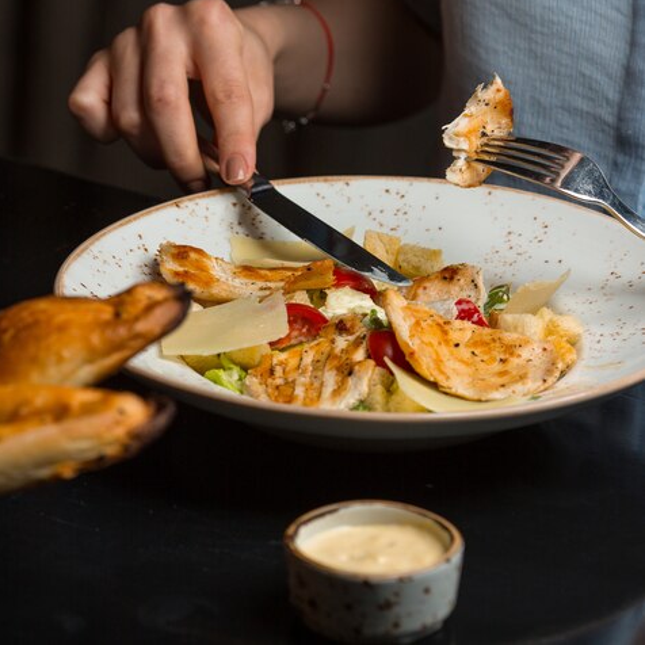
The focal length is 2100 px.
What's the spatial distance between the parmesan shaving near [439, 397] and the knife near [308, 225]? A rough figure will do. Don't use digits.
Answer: seventeen centimetres
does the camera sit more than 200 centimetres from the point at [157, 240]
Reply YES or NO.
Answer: NO
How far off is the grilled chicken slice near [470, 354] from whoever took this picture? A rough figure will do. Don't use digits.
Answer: eighty-three centimetres
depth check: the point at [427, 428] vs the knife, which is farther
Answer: the knife
